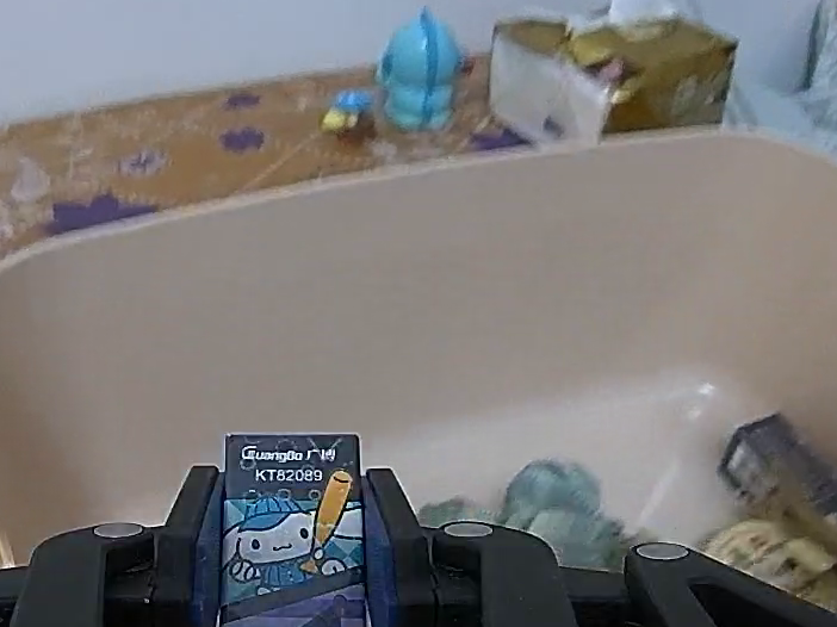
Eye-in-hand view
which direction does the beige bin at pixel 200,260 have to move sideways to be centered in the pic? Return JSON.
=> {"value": "right"}
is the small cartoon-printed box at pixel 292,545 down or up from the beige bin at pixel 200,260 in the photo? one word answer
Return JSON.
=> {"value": "down"}
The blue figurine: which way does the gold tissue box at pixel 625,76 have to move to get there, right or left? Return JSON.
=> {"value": "left"}
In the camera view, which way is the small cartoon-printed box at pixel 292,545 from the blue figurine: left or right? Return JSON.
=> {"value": "left"}
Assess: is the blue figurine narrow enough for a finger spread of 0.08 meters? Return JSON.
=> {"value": true}
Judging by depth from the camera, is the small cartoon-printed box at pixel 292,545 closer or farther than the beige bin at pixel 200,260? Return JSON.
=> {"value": "closer"}
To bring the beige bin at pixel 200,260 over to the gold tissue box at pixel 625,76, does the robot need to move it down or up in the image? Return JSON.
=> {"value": "up"}
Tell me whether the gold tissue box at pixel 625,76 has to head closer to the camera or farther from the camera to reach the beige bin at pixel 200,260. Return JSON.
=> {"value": "closer"}
